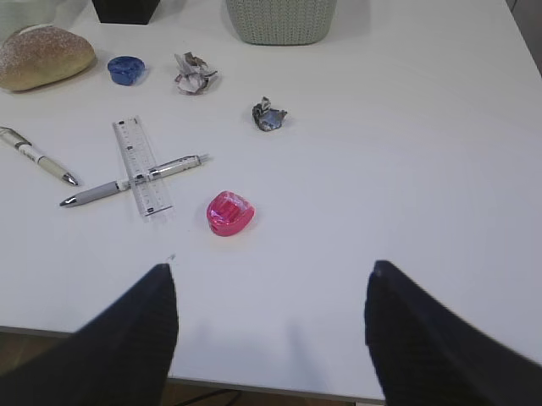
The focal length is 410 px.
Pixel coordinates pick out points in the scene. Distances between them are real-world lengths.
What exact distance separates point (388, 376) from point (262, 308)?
0.790 ft

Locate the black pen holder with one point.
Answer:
(128, 9)

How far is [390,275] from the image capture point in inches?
4.13

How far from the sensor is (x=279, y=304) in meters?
0.336

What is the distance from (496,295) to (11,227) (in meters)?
0.429

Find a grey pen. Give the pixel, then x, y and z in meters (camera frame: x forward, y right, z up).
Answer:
(124,183), at (0.409, -0.145, 0.003)

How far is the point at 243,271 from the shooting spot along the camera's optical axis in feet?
1.165

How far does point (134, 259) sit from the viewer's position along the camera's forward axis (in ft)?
1.204

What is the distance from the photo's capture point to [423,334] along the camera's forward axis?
0.081 metres

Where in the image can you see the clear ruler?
(141, 165)

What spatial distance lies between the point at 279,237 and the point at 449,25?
0.405 metres

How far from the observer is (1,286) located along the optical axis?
1.165 feet

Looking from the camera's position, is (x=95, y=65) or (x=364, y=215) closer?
(x=364, y=215)

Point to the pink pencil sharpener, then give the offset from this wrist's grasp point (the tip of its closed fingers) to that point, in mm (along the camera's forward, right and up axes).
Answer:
[229,212], offset (255, -37, 2)

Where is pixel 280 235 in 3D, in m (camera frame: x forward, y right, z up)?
(0.376, 0.007, -0.044)

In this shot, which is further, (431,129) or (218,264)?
(431,129)

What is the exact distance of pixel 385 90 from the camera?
49.6 cm

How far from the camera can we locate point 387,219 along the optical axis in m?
0.383

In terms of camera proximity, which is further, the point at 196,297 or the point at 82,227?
the point at 82,227

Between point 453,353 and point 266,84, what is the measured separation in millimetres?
467

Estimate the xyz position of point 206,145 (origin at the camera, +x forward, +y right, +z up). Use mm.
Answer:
(451, -72, 45)

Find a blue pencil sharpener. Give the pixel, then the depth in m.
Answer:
[125, 68], 0.513 m

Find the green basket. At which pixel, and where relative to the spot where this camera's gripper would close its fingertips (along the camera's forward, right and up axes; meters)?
(279,20), offset (0.397, 0.010, 0.232)
